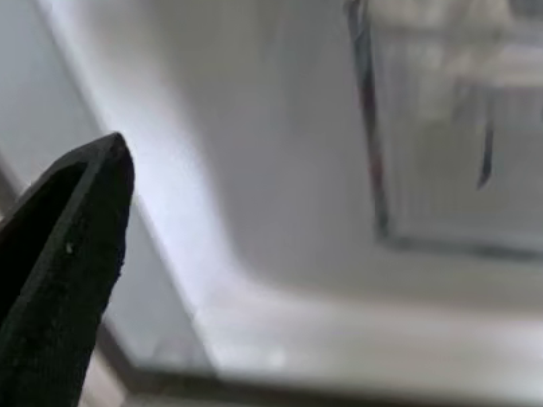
the spot at 360,371 distance from viewpoint: 0.248 metres.
the spot at 125,404 distance from lens: 0.278 metres.
the spot at 286,249 camera range: 0.225 metres.
depth of the spot at 290,184: 0.220 metres.
line length the spot at 290,184 to the spot at 159,4: 0.072 metres.
the spot at 180,329 depth: 0.250 metres.
